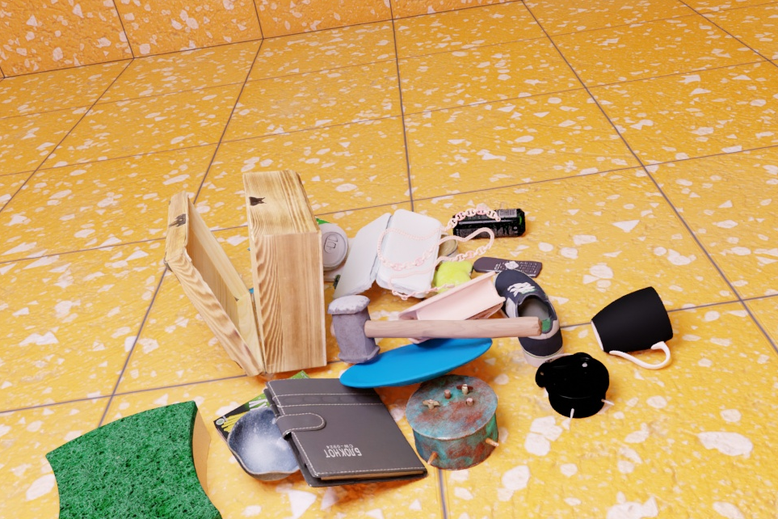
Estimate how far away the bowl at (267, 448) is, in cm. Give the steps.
Opposite edges: (247, 411), (281, 479)
Actual size ≈ 10.0 cm
Apparent size = √((281 - 247)² + (479 - 411)²) = 76 px
Focal length ≈ 740 px
Depth = focal length · actual size / apparent size = 740 · 10.0 / 76 = 97.4 cm
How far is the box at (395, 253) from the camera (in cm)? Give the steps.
Opposite edges: (334, 297), (441, 223)
Actual size ≈ 22.6 cm
Apparent size = √((441 - 334)² + (297 - 223)²) = 130 px
Depth = focal length · actual size / apparent size = 740 · 22.6 / 130 = 128.6 cm
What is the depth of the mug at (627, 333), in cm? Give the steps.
Opposite edges: (625, 294), (655, 370)
Actual size ≈ 11.8 cm
Apparent size = √((655 - 625)² + (370 - 294)²) = 82 px
Depth = focal length · actual size / apparent size = 740 · 11.8 / 82 = 106.5 cm
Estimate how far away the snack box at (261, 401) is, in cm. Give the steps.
Opposite edges: (220, 436), (303, 371)
Actual size ≈ 15.1 cm
Apparent size = √((303 - 220)² + (436 - 371)²) = 105 px
Depth = focal length · actual size / apparent size = 740 · 15.1 / 105 = 106.4 cm
